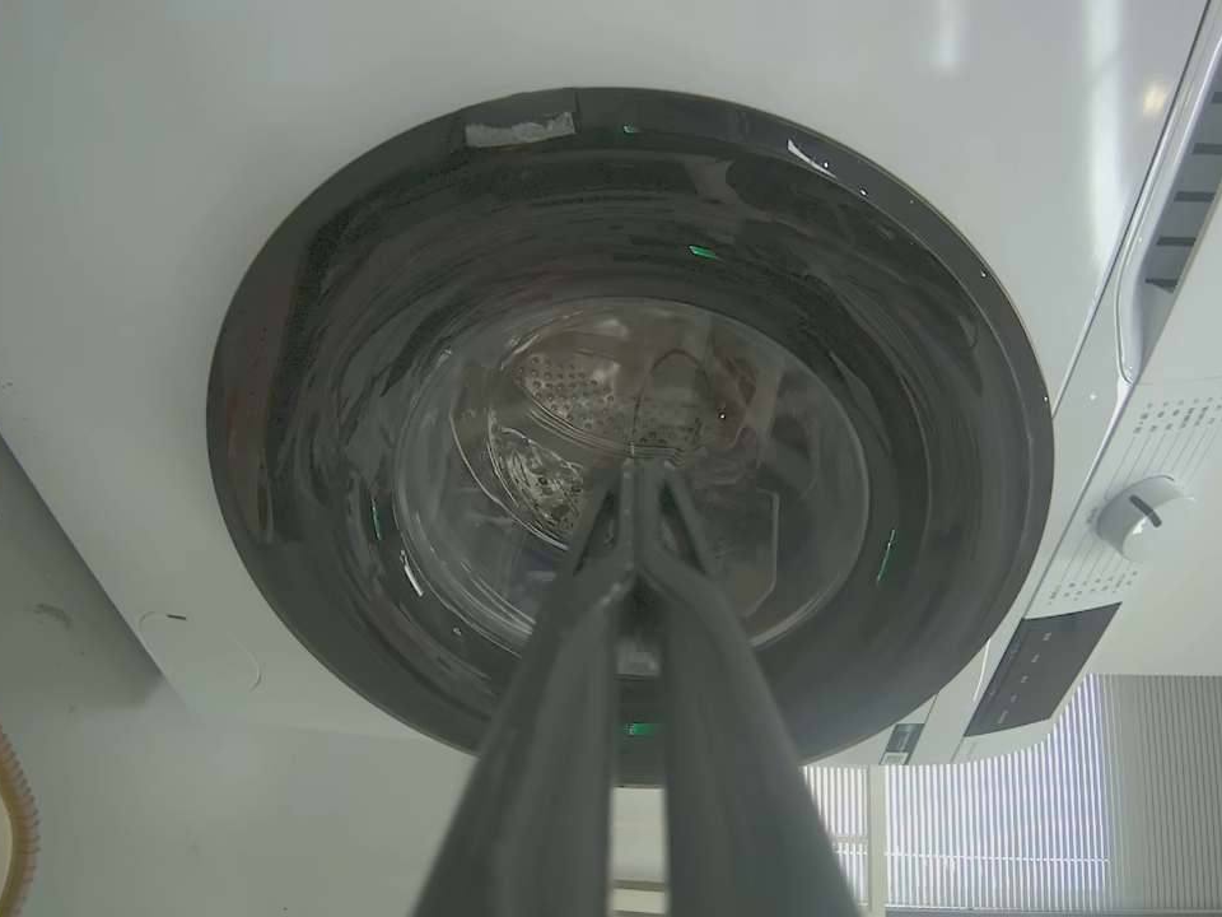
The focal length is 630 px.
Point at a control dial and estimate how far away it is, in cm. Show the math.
Pixel: (1148, 511)
Opposite edges: (1114, 548), (1174, 482)
Span in pixels = sqrt((1174 - 1114)**2 + (548 - 482)**2) = 89 px
Real span ~ 5.6 cm
Depth = focal length * real span / span in pixels = 630 * 5.6 / 89 = 39.6 cm
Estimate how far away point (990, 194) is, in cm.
29.2
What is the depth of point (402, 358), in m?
0.344
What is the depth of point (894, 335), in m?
0.312
